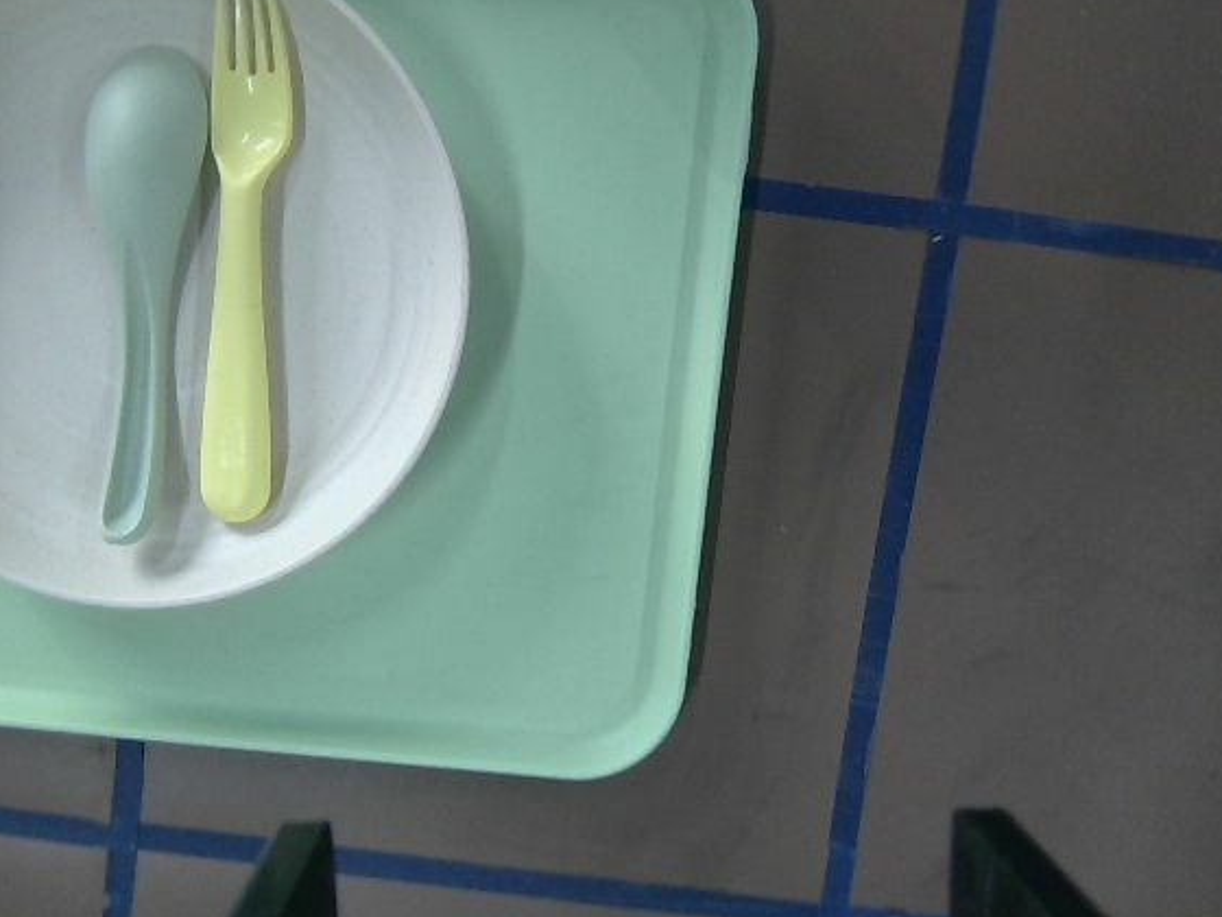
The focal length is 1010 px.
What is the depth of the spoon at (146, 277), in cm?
30.1
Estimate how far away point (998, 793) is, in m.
0.34
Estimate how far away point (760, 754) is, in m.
0.34
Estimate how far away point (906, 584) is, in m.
0.34
